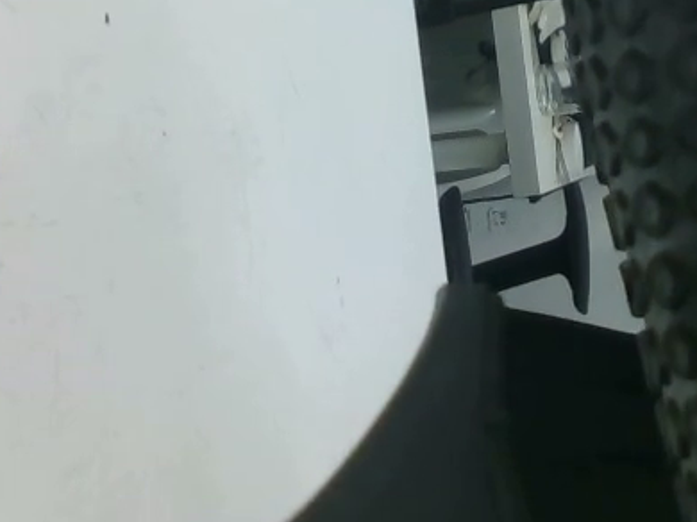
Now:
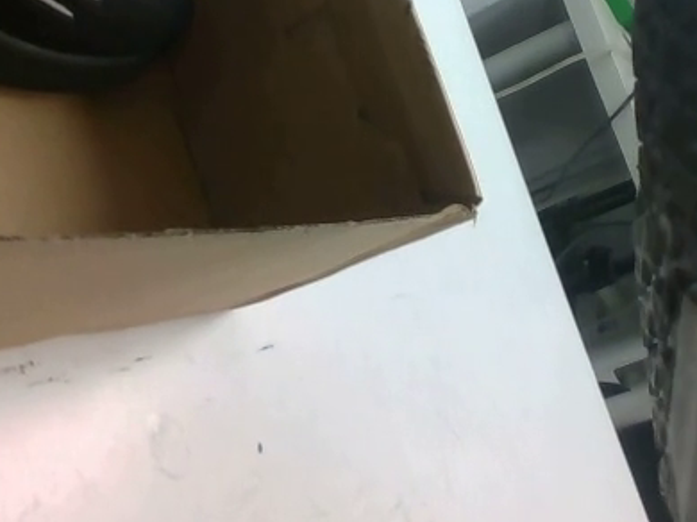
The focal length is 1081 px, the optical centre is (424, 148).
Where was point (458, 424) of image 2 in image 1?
[300, 80]
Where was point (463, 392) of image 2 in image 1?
[310, 52]
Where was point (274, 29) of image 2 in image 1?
out of view
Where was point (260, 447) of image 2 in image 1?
[106, 18]
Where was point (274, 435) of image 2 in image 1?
[123, 11]
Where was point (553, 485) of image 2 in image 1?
[372, 170]
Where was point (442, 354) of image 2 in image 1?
[297, 7]
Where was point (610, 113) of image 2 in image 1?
out of view
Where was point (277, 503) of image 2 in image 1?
[117, 80]
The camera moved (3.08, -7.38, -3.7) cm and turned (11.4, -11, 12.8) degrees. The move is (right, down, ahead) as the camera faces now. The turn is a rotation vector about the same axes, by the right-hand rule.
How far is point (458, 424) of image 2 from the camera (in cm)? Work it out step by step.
Same point in image 1: (300, 80)
Lens distortion: small
With the camera's turn undone = (300, 80) rotated by (-11.4, 11, -12.8) degrees = (519, 301)
Parallax in y = 301 − 424 = -123 px
Pixels from centre = 301 − 148 = 153 px
Depth = (focal length × move down − pixels from centre × move ahead) / parallax = (1081 × (-7.38) − 153 × (-3.7)) / (-123) = (-7977.78 − (-566.1)) / (-123) = -7411.68 / (-123) = 60.3 cm
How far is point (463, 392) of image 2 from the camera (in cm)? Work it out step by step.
Same point in image 1: (310, 52)
Lens distortion: small
With the camera's turn undone = (310, 52) rotated by (-11.4, 11, -12.8) degrees = (523, 271)
Parallax in y = 271 − 392 = -121 px
Pixels from centre = 271 − 148 = 123 px
Depth = (focal length × move down − pixels from centre × move ahead) / parallax = (1081 × (-7.38) − 123 × (-3.7)) / (-121) = (-7977.78 − (-455.1)) / (-121) = -7522.68 / (-121) = 62.2 cm
